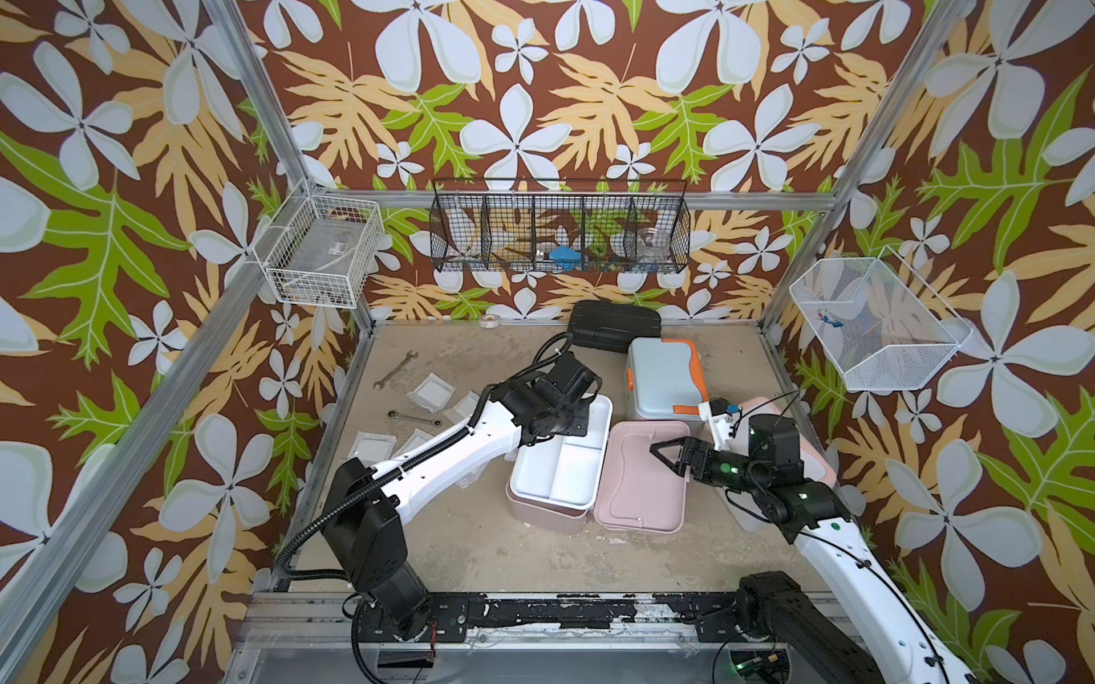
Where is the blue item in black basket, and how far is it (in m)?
(567, 259), 0.964 m
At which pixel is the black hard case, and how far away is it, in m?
(612, 325), 1.121 m
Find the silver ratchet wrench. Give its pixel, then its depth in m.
(393, 414), 1.031 m
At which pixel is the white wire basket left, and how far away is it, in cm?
(318, 256), 86.6 cm
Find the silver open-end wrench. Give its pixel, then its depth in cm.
(410, 354), 115.6 cm
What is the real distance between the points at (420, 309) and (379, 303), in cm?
11.7
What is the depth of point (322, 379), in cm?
103.4
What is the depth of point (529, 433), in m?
0.562
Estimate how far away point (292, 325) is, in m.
0.912
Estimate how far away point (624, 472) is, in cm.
81.1
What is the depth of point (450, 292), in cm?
118.4
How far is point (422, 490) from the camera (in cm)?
45.6
